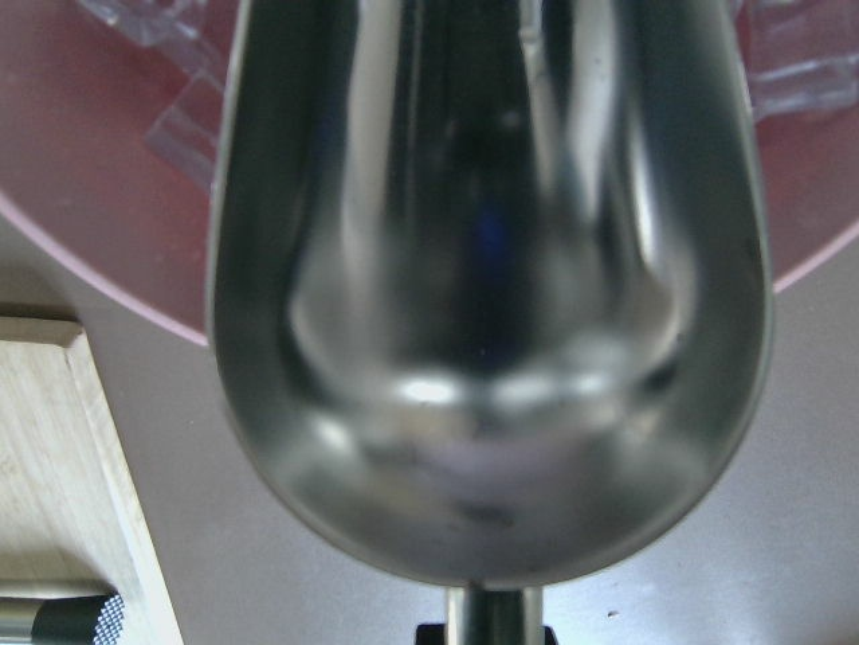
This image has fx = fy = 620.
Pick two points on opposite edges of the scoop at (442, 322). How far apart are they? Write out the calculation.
Real size ~ 10.4 cm
Edges: (210, 322), (769, 322)
Size in pixels = 769 - 210 = 559 px
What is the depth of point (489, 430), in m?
0.096
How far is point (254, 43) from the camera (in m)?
0.104
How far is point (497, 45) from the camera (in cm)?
9.6
